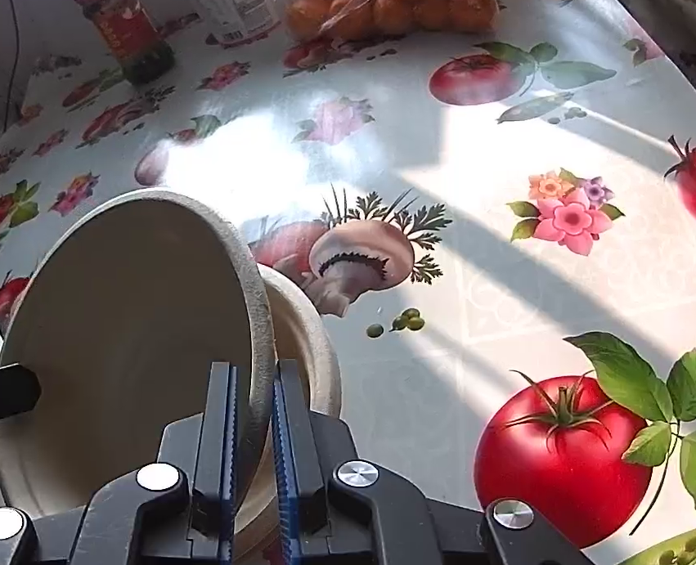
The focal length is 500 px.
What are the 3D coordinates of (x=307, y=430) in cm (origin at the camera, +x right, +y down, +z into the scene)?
(-0.7, 2.9, 9.5)

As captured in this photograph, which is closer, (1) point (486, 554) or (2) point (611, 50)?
(1) point (486, 554)

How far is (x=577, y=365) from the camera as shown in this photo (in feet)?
0.613

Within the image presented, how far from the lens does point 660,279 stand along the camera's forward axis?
7.67 inches

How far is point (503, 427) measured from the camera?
18.2 centimetres

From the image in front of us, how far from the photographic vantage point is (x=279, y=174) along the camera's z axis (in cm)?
32.2

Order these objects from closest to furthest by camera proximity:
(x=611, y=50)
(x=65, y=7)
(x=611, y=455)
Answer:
(x=611, y=455) < (x=611, y=50) < (x=65, y=7)

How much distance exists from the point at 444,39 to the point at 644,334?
0.941 ft

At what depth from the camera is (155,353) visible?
0.182 metres

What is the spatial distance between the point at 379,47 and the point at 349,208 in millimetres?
193

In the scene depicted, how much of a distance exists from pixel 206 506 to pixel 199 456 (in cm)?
1.2

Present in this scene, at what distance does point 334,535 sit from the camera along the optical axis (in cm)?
7.4

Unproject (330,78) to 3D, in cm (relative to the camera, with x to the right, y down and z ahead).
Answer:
(-1.0, -16.4, 38.3)

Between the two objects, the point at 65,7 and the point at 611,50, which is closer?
the point at 611,50

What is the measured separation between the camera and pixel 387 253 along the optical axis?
0.832 ft

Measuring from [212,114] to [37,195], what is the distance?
0.207m

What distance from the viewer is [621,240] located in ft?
0.697
